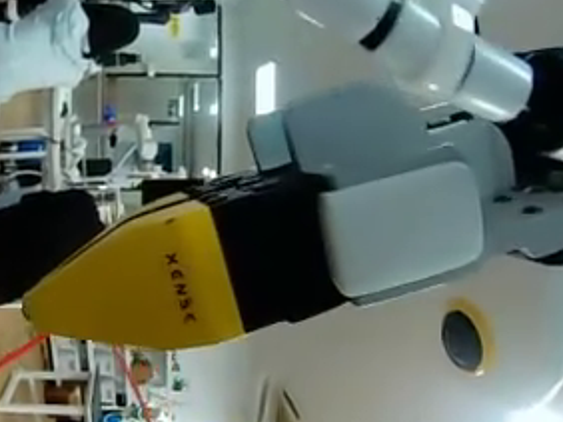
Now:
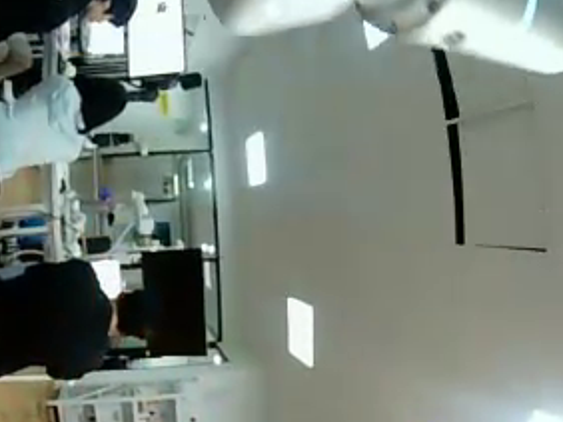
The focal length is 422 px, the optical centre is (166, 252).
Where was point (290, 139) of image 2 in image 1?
[301, 71]
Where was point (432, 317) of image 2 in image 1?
hidden
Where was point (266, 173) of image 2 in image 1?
[275, 104]
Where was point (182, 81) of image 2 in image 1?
[195, 6]
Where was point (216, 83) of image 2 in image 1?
[230, 9]
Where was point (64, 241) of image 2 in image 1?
[63, 166]
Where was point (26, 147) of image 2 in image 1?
[27, 71]
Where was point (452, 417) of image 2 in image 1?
[441, 380]
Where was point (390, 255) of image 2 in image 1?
hidden
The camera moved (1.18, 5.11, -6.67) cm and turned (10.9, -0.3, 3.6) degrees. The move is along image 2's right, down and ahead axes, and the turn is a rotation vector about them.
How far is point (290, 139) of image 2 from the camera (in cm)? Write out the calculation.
In image 1: (301, 71)
Lens distortion: too large to triangulate
Depth ≈ 385.3 cm
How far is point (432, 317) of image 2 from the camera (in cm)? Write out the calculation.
In image 1: hidden, so can't triangulate
Depth ≈ 193.6 cm
